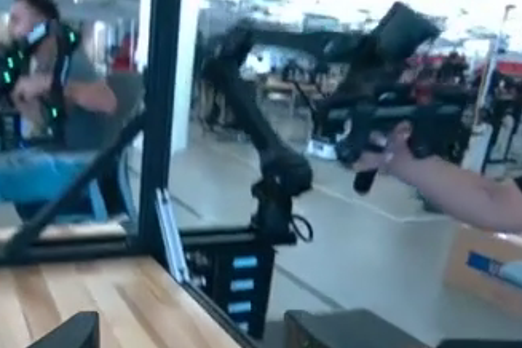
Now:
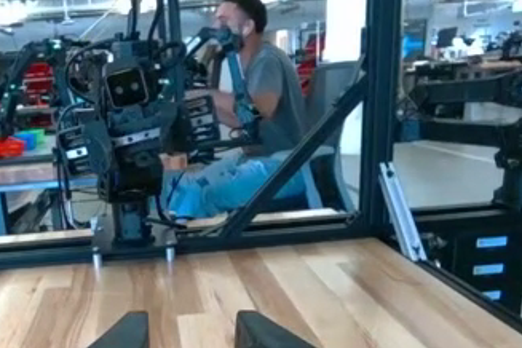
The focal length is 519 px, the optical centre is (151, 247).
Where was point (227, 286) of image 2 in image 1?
[5, 309]
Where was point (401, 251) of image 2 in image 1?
[169, 271]
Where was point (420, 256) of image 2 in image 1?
[184, 277]
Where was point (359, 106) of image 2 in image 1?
[142, 132]
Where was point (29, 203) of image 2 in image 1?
out of view
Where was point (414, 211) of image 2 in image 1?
[183, 233]
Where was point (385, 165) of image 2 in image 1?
[161, 190]
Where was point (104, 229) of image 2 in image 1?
out of view
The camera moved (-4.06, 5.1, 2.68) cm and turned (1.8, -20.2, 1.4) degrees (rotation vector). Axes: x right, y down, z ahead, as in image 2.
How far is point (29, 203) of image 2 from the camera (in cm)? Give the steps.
In image 1: out of view, so can't triangulate
Estimated depth ≈ 228.1 cm
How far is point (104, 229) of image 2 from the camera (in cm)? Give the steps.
In image 1: out of view, so can't triangulate
Estimated depth ≈ 82.3 cm
